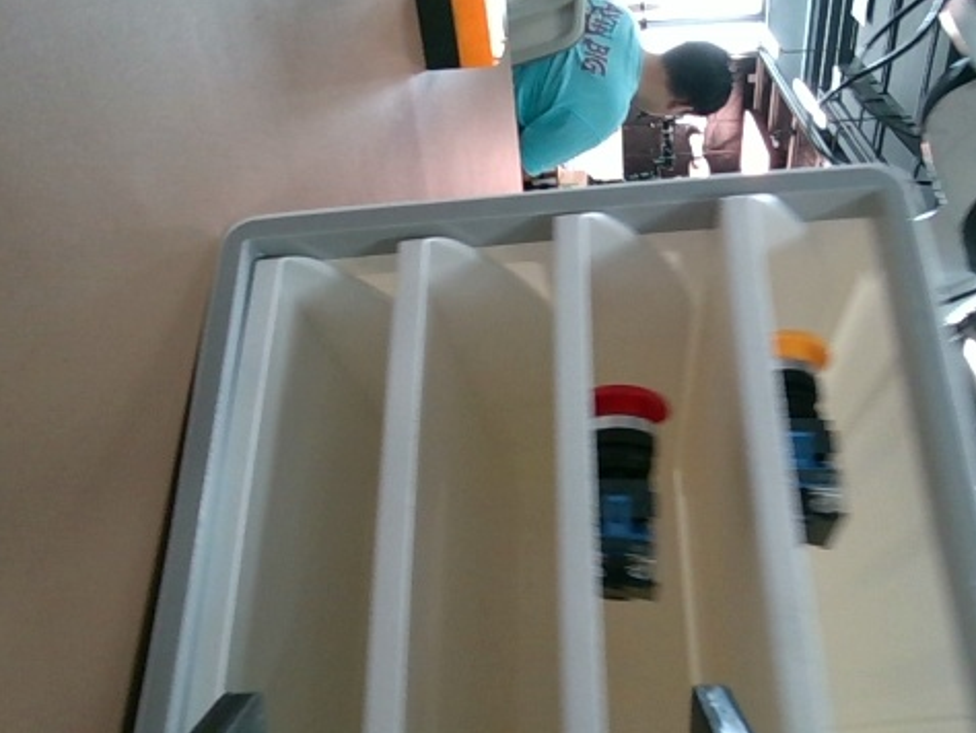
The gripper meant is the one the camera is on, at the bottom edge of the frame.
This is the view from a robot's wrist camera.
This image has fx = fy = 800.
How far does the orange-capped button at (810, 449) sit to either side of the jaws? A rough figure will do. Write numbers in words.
Eleven centimetres to the right

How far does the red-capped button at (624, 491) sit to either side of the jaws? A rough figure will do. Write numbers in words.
Four centimetres to the right

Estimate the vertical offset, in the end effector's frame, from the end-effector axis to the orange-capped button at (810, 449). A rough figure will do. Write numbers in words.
Four centimetres up

